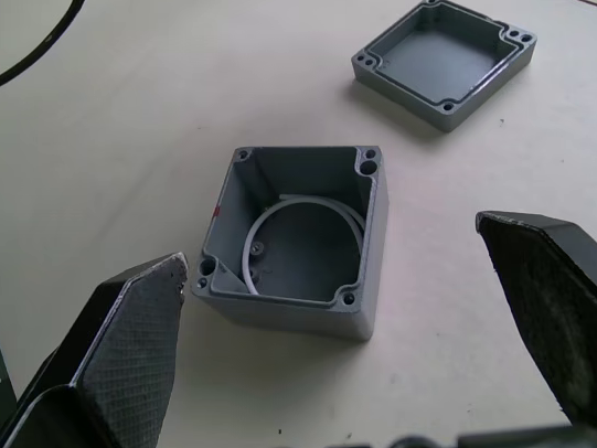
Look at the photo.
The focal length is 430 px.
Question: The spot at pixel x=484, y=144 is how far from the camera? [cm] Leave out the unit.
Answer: 22.0

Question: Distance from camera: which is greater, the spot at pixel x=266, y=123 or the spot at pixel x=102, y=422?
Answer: spot at pixel x=266, y=123

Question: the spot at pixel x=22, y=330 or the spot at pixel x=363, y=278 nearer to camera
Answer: spot at pixel x=363, y=278

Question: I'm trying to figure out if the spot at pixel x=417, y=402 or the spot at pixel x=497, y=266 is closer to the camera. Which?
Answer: spot at pixel x=497, y=266

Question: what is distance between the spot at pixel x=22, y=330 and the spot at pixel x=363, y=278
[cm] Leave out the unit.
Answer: 18.3

